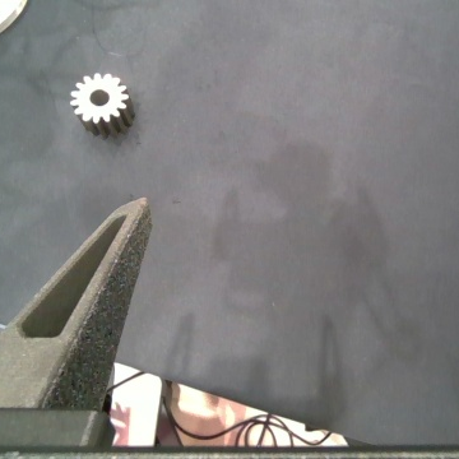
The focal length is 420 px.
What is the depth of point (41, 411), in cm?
6.3
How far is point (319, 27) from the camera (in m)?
0.373
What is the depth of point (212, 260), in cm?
31.3
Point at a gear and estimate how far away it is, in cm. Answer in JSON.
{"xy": [101, 102], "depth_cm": 32.1}
